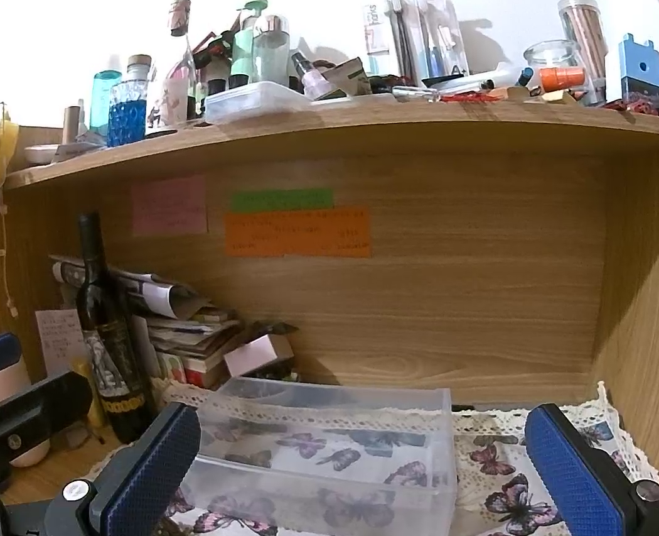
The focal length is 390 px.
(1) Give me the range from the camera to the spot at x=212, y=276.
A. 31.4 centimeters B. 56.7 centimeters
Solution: B
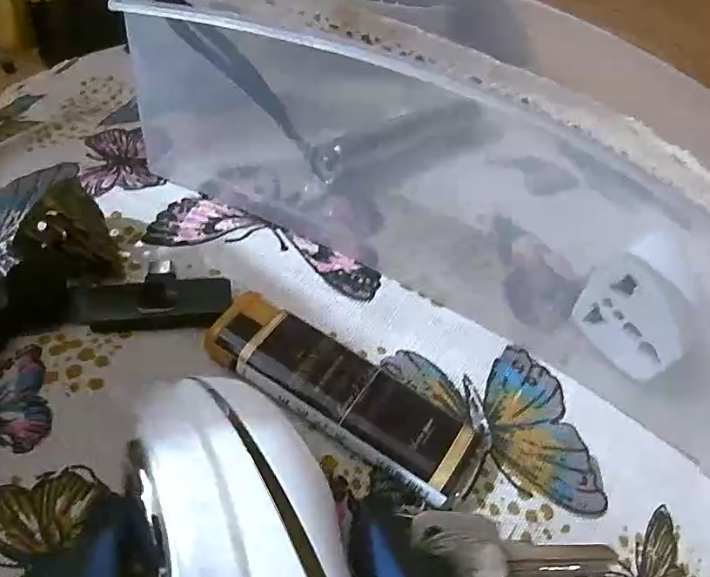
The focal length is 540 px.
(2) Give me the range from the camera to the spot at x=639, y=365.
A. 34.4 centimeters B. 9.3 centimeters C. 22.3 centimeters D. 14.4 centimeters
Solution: D
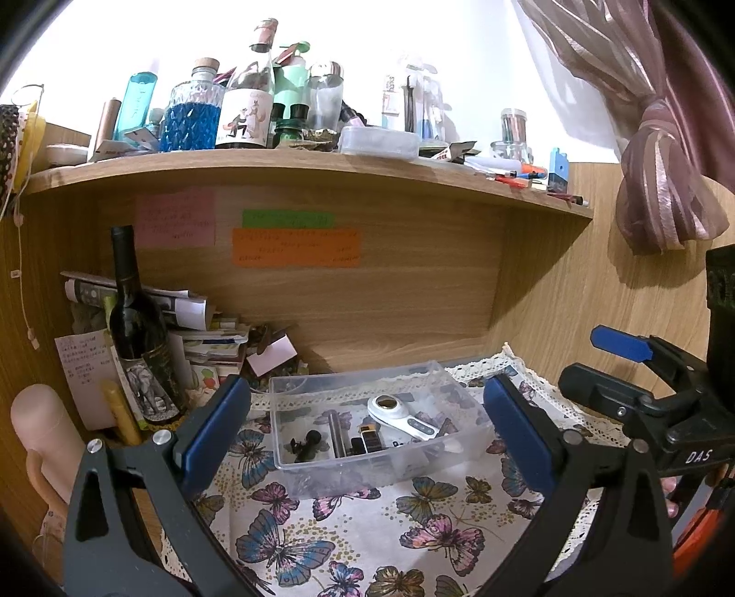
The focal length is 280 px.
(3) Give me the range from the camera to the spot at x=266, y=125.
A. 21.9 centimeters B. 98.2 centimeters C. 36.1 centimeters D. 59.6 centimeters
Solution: A
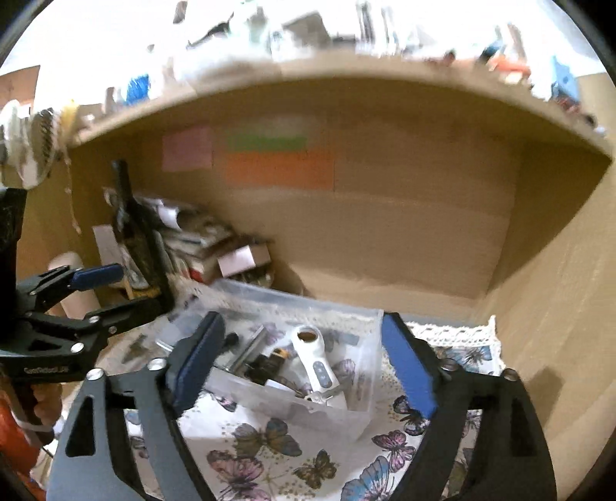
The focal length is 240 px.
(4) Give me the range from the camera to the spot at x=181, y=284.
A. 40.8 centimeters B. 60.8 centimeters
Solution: A
